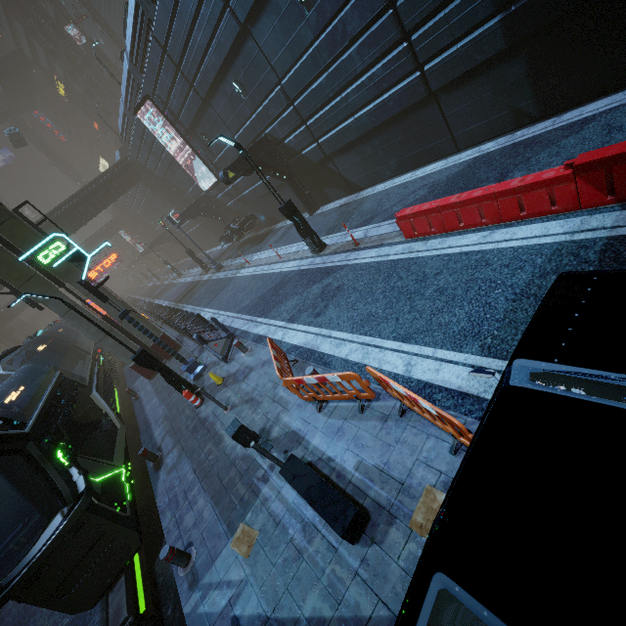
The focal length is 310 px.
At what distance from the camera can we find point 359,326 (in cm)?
791

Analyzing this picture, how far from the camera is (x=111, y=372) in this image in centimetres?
1938

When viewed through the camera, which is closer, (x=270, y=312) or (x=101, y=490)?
(x=101, y=490)

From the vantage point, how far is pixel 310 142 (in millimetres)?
15430

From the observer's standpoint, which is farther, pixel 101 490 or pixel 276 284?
pixel 276 284

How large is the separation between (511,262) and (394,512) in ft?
16.6

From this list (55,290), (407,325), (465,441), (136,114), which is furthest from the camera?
(136,114)

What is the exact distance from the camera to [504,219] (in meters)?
7.11

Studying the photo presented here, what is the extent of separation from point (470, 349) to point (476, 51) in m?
9.13

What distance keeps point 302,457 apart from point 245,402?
3.17 meters

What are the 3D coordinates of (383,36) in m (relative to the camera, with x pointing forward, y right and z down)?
(10.11, 2.29, -8.92)

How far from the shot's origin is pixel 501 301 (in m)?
5.71

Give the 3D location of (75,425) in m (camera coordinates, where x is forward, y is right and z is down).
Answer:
(9.07, -6.87, 3.27)

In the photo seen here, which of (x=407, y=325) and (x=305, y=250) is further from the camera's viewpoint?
(x=305, y=250)

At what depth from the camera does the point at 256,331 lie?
38.7 feet

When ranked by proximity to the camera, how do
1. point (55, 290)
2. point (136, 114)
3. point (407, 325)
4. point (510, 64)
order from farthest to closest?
point (136, 114)
point (55, 290)
point (510, 64)
point (407, 325)

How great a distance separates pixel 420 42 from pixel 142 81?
19.7 meters

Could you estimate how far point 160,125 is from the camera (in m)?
23.3

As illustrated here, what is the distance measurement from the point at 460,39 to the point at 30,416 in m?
15.8

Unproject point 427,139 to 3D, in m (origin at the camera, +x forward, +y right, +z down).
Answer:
(12.02, 4.41, -6.67)

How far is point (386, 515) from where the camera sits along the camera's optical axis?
4.36 meters

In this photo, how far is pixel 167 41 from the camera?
16.2 m

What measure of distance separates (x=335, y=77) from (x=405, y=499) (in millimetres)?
14054
